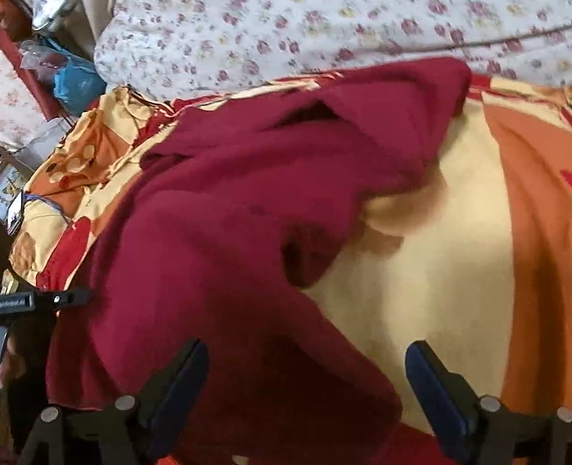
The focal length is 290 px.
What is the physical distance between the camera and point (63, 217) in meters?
0.518

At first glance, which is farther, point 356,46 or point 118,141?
point 118,141

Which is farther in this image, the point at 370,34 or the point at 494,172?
the point at 370,34

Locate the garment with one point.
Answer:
[223, 225]

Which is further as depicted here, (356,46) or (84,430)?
(356,46)

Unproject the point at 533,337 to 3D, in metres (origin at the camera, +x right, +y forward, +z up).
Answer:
(0.125, 0.101, -0.050)

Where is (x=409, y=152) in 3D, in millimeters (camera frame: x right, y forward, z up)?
(83, 184, 57)

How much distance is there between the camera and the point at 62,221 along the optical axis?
51.7 cm

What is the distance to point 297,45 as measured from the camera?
0.420 metres

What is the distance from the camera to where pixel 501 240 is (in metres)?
0.140

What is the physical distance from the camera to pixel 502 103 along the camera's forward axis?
0.817ft

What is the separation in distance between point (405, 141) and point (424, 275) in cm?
9.5

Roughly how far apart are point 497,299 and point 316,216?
124 millimetres

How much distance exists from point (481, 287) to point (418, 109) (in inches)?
5.74

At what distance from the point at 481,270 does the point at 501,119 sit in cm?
19.2

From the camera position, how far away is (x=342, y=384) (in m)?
0.135

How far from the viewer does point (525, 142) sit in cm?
18.1

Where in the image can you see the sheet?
(366, 11)

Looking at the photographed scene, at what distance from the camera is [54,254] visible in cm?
39.3
